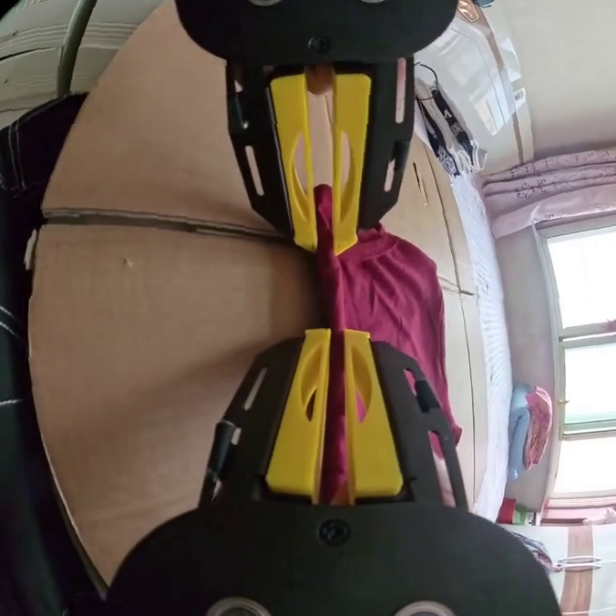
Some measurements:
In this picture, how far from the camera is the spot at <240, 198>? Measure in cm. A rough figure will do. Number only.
22

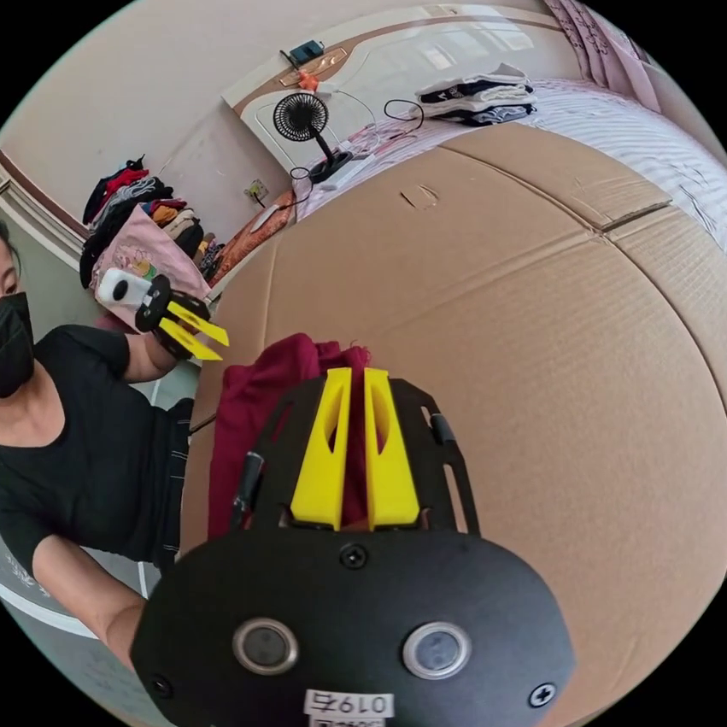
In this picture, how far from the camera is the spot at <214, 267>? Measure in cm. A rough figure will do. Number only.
119

